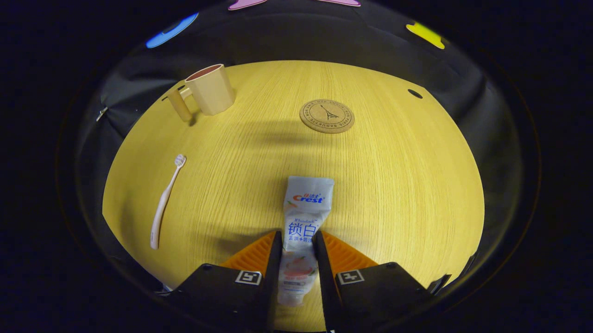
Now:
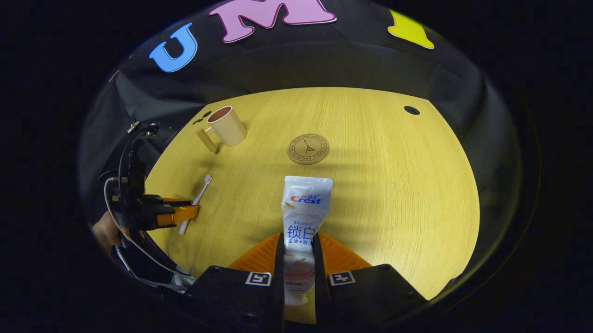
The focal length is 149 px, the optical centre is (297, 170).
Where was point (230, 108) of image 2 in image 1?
[219, 66]
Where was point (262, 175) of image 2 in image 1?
[267, 149]
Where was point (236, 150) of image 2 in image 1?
[219, 119]
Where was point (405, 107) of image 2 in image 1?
[408, 90]
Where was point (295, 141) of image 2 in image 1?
[306, 107]
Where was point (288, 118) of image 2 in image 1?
[289, 84]
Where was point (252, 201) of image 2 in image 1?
[258, 190]
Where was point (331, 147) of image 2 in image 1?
[353, 117]
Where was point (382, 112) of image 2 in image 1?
[390, 91]
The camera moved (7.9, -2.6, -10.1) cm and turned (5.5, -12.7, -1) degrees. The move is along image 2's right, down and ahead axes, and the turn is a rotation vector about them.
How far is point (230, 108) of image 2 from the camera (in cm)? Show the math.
Match in image 1: (219, 66)
Lens distortion: too large to triangulate
Depth ≈ 34.2 cm
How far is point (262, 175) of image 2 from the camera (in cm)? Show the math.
Match in image 1: (267, 149)
Lens distortion: small
Corrected for the turn = (267, 149) rotated by (-5.5, 12.7, 1) degrees = (301, 164)
Parallax in x = 301 − 262 = 39 px
Pixels from centre = 301 − 297 = 4 px
Depth = (focal length × move right − pixels from centre × move ahead) ÷ parallax = (149 × 7.9 − 4 × (-10.1)) ÷ 39 = (1177.1 − (-40.4)) ÷ 39 = 1217.5 ÷ 39 = 31.2 cm
